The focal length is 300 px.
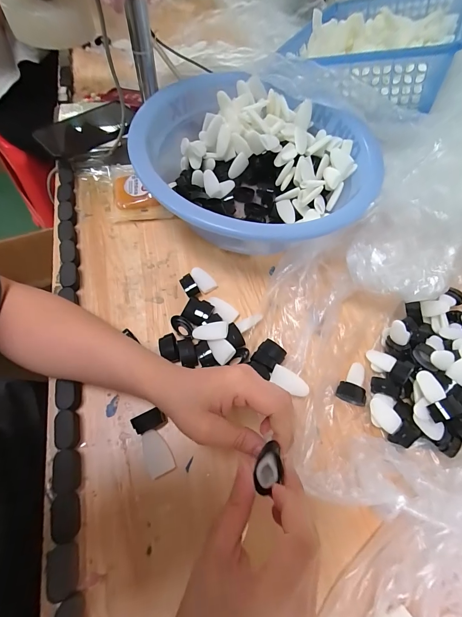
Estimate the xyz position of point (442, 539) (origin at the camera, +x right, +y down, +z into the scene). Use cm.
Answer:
(19.4, 20.9, 26.8)

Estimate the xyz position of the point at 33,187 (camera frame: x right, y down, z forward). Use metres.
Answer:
(-0.602, -0.372, 0.920)

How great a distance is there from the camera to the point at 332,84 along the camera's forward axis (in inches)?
18.46

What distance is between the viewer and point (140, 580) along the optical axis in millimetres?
273

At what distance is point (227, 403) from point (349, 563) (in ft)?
0.672

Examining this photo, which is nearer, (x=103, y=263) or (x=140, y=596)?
(x=140, y=596)

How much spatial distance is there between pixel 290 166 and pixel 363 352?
0.965 ft

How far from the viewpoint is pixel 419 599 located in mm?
263

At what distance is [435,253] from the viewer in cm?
34.3

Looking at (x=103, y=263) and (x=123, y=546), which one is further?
(x=103, y=263)

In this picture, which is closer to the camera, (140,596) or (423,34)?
(140,596)

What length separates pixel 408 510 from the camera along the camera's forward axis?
0.276m

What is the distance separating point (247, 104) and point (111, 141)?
0.234m

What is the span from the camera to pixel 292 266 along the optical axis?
365 mm

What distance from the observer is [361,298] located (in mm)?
416

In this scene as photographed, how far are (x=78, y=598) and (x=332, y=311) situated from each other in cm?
38.3

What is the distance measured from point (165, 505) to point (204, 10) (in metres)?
1.141

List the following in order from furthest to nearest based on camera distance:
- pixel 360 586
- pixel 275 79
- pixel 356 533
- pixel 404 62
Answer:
pixel 275 79
pixel 404 62
pixel 356 533
pixel 360 586

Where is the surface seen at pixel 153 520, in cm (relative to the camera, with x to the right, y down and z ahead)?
(-7.3, 20.0, 29.4)

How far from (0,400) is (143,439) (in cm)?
21.8

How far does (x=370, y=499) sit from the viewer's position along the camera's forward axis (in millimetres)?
282

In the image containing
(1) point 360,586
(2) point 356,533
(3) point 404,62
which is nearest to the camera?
(1) point 360,586

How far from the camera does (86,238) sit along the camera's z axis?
0.448 meters
